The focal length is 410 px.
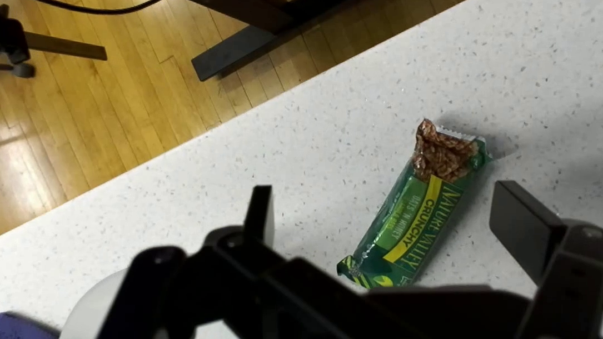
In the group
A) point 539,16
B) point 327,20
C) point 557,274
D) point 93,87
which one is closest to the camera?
point 557,274

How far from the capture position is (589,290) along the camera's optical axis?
8.9 cm

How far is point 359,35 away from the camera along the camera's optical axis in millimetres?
1251

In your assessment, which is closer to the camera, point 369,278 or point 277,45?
point 369,278

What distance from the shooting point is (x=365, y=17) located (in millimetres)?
1239

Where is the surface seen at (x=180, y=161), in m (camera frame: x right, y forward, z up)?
(-0.103, 0.348, 0.007)

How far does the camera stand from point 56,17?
1493 mm

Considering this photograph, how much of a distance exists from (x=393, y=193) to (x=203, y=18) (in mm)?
1249

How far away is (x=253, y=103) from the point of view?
1359mm

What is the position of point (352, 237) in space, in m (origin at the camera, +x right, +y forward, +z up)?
(0.039, 0.317, -0.053)

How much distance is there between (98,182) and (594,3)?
163.6cm

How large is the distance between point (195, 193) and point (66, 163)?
1487 millimetres

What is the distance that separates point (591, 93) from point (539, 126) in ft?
0.119

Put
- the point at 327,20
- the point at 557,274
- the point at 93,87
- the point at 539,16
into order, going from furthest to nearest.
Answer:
1. the point at 93,87
2. the point at 327,20
3. the point at 539,16
4. the point at 557,274

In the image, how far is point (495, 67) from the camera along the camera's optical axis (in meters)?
0.276

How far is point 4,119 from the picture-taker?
5.370 ft

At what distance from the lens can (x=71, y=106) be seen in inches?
60.63

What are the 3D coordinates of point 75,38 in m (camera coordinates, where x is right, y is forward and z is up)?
(-0.825, 1.486, 0.480)

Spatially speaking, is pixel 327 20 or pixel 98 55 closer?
pixel 98 55

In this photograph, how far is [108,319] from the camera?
0.293ft

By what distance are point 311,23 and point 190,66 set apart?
0.445 m

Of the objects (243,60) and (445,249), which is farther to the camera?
(243,60)

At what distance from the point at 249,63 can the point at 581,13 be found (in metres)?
1.166
